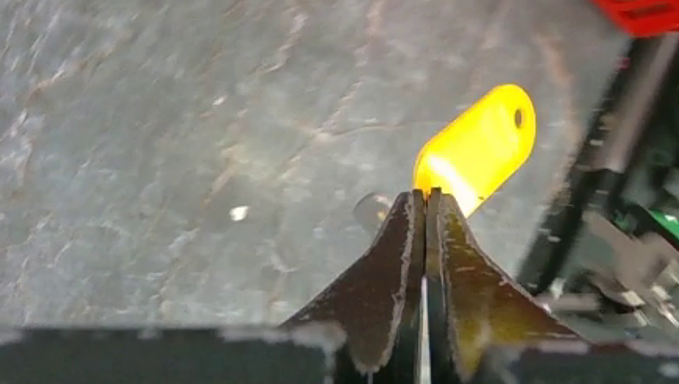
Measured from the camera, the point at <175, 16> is 13.1 in away.
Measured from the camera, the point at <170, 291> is 12.9 in away.
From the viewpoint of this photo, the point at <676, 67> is 16.5 in away.
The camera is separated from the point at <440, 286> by 3.7 in.
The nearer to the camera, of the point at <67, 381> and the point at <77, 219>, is the point at <67, 381>.
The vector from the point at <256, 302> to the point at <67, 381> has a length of 12.1 in.
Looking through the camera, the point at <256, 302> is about 13.3 in away.
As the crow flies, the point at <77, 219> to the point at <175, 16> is 4.1 in.
